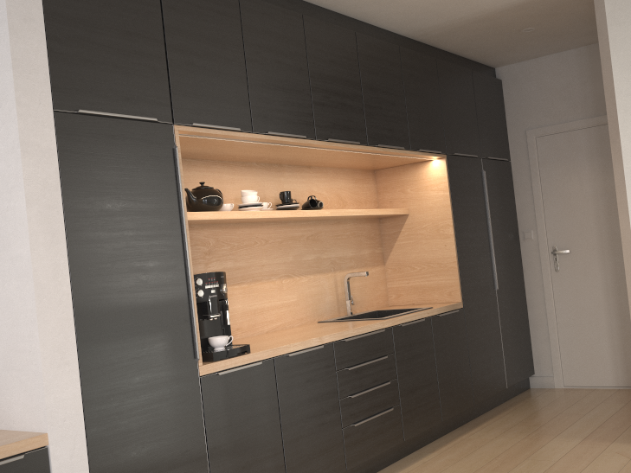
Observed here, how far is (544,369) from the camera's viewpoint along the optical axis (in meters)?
6.31

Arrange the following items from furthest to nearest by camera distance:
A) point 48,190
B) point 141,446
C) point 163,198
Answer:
point 163,198 > point 141,446 > point 48,190

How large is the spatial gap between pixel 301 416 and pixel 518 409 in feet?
7.93

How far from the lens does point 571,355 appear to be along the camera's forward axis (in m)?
6.17

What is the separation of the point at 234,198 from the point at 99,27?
1593 millimetres

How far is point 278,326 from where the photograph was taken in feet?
15.3

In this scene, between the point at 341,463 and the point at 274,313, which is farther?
the point at 274,313

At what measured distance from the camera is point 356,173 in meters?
5.56

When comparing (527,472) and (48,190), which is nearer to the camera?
(48,190)

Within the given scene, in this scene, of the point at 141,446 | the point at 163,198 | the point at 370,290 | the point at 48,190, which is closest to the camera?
the point at 48,190

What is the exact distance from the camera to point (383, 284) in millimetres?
5697

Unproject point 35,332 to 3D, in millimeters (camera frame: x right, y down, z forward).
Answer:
(-979, 337, 2693)

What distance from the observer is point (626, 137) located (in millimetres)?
4374

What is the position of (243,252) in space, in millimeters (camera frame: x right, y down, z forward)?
(-420, 96, 4487)

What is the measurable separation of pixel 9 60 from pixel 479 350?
389 cm

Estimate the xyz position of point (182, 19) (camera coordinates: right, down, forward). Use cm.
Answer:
(-59, -97, 343)

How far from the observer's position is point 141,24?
10.6 feet

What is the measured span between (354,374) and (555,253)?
2.71 m

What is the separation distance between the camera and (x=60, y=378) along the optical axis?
2.73 metres

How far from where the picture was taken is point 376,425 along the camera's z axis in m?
4.35

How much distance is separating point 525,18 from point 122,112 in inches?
122

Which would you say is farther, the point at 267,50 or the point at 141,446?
the point at 267,50

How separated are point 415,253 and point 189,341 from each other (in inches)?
105
